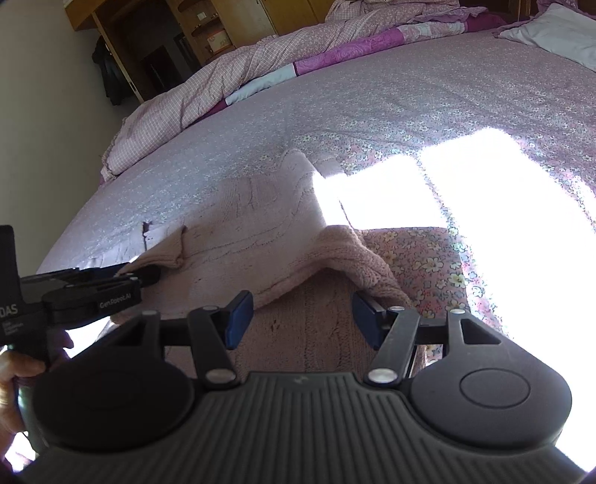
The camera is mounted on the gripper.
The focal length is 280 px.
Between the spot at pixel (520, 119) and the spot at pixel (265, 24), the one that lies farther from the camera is the spot at pixel (265, 24).
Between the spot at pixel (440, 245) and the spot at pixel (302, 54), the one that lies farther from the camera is the spot at pixel (302, 54).
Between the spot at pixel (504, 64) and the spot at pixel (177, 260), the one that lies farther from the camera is the spot at pixel (504, 64).
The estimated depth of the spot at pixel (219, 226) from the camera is 27.2cm.
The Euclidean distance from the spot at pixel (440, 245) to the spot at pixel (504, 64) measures 48.8cm.
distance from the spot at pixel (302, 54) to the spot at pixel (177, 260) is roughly 87.0cm
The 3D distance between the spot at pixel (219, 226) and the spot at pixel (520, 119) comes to 35.1cm.
